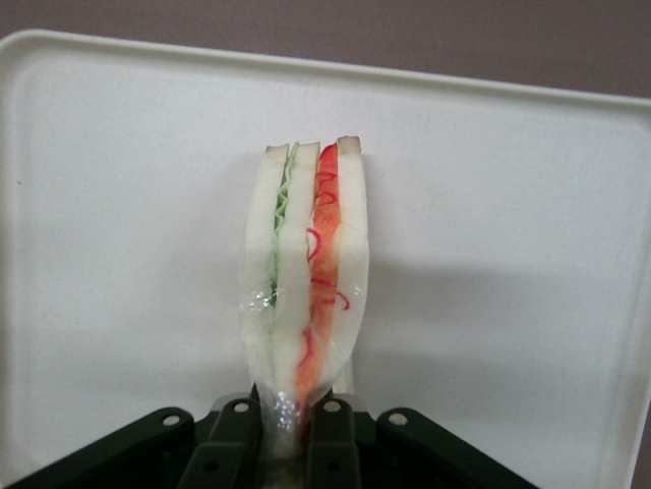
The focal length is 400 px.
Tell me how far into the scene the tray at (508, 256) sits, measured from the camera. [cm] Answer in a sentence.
The tray at (508, 256) sits 22.5 cm from the camera.

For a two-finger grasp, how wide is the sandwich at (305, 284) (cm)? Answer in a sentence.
The estimated width of the sandwich at (305, 284) is 4.4 cm.

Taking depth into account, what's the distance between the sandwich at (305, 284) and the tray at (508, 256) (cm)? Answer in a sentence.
The estimated distance from the tray at (508, 256) to the sandwich at (305, 284) is 14.0 cm.

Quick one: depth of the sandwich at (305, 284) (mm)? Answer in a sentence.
In this image, the depth of the sandwich at (305, 284) is roughly 139 mm.

